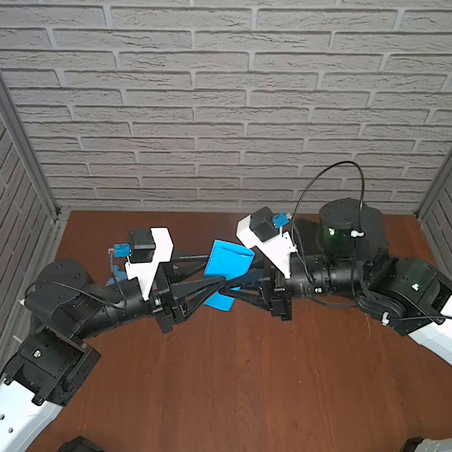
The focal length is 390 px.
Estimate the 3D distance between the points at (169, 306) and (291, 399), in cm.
51.7
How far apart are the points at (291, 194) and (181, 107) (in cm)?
43.7
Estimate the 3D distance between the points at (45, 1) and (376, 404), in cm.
112.2
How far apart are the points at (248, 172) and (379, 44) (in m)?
0.459
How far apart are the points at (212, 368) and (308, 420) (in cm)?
23.9
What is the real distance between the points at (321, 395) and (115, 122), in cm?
85.1
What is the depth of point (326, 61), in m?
0.902
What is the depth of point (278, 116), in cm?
101.4
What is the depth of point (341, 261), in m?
0.470
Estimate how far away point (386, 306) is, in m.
0.435
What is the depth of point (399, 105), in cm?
98.8
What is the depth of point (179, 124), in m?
1.032
